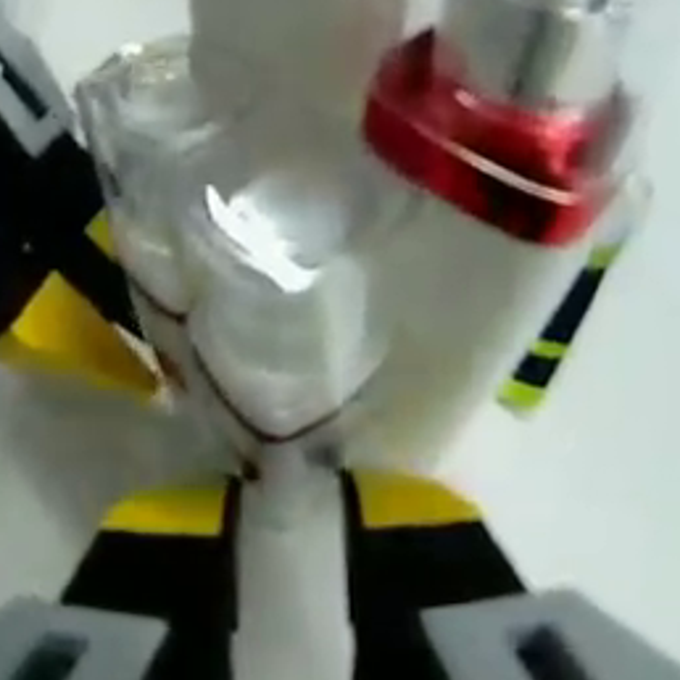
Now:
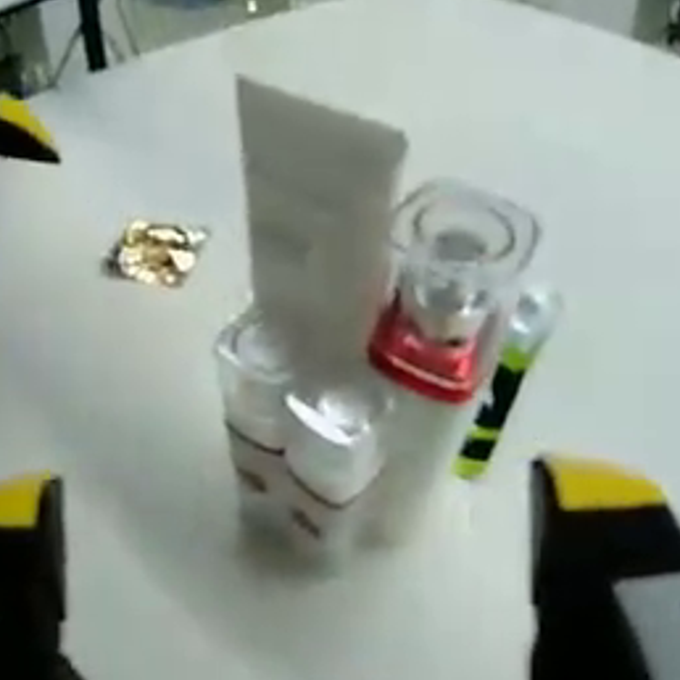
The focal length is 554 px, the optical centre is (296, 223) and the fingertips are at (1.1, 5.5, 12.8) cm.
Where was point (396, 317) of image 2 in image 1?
[426, 60]
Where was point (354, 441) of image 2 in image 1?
[315, 283]
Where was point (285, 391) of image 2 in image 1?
[201, 180]
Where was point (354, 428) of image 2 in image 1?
[314, 254]
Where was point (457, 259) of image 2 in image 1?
out of view
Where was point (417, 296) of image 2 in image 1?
out of view
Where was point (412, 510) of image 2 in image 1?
[431, 464]
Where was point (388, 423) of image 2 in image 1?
[390, 257]
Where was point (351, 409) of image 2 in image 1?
[311, 212]
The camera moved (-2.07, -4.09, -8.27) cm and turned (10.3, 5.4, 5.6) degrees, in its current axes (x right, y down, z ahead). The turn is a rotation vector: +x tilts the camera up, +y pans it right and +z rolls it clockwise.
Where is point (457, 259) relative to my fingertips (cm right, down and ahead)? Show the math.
Same point in image 1: out of view, so can't triangulate
Depth ≈ 13.5 cm
Right of the camera = (x - centre x) · depth / focal length = (457 - 296) · 13.5 / 554 = 3.9 cm
Down from the camera = (y - centre y) · depth / focal length = (259 - 223) · 13.5 / 554 = 0.9 cm
From the fingertips = (right, down, depth) - fingertips = (3.9, 0.9, 13.5) - (1.1, 5.5, 12.8) = (2.8, -4.6, 0.7) cm
Would closing now pinch that exact spot? no
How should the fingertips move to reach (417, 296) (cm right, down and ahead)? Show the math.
Same point in image 1: out of view, so can't triangulate
Depth ≈ 15.3 cm
Right of the camera = (x - centre x) · depth / focal length = (417 - 296) · 15.3 / 554 = 3.3 cm
Down from the camera = (y - centre y) · depth / focal length = (296 - 223) · 15.3 / 554 = 2.0 cm
From the fingertips = (right, down, depth) - fingertips = (3.3, 2.0, 15.3) - (1.1, 5.5, 12.8) = (2.2, -3.5, 2.5) cm
Would closing now pinch that exact spot? no
